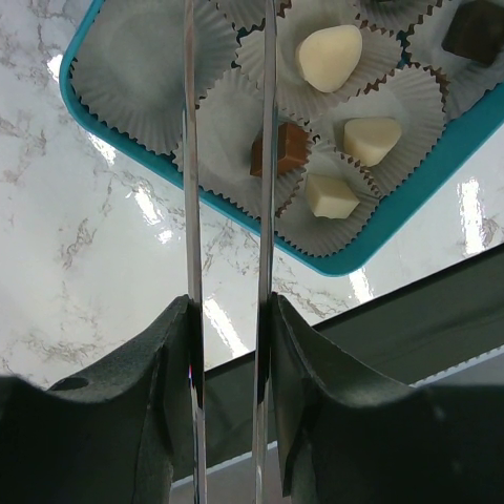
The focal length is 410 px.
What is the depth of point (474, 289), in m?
0.346
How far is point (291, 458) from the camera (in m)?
0.089
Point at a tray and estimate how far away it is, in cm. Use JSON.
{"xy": [466, 133], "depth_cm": 22.0}
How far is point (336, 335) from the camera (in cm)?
34.7
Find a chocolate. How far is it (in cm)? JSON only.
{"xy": [481, 25], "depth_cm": 21.6}
